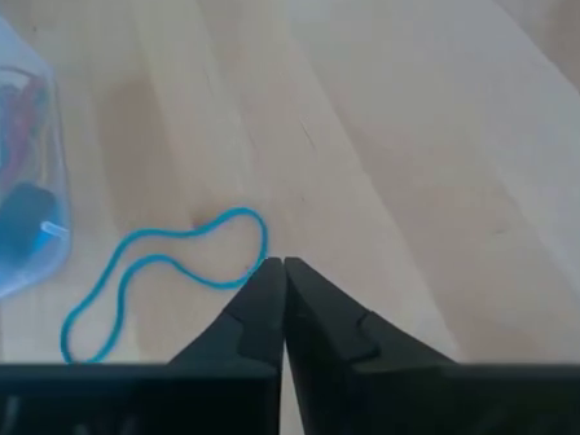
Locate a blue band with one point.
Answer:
(154,258)

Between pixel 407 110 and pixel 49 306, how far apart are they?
0.737ft

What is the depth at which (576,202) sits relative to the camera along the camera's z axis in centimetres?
17.7

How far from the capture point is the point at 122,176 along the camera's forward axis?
0.819 ft

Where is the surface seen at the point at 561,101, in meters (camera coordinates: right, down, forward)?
(0.116, -0.050, 0.192)

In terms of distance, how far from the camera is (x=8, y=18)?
0.35 metres

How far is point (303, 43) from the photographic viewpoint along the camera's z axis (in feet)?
0.80

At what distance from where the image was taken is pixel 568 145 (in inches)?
7.27

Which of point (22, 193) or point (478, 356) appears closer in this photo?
point (478, 356)

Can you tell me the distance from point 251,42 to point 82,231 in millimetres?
155

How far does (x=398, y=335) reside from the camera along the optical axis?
2.72 inches

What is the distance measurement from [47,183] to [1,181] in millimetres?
56

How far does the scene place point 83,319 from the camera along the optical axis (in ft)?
0.74

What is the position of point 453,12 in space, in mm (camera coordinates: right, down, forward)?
(82, -104, 221)

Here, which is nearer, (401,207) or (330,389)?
(330,389)

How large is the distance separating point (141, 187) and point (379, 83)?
0.14 meters

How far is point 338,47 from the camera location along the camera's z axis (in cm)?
23.4
